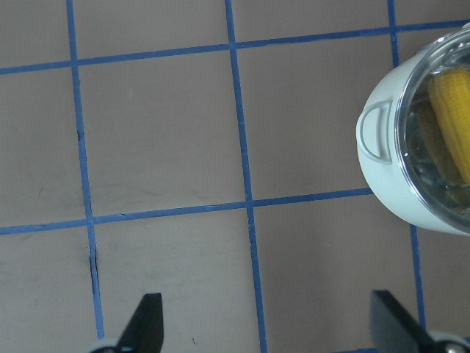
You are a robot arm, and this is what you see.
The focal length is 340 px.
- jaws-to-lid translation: 24.5 cm to the right; 9.2 cm up; 29.9 cm forward
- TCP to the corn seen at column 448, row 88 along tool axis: 27.1 cm
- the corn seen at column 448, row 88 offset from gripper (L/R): 24.8 cm to the right
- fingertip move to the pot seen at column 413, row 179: 18.0 cm to the right; 3.3 cm up; 21.4 cm forward
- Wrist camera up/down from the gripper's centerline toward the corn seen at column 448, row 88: up
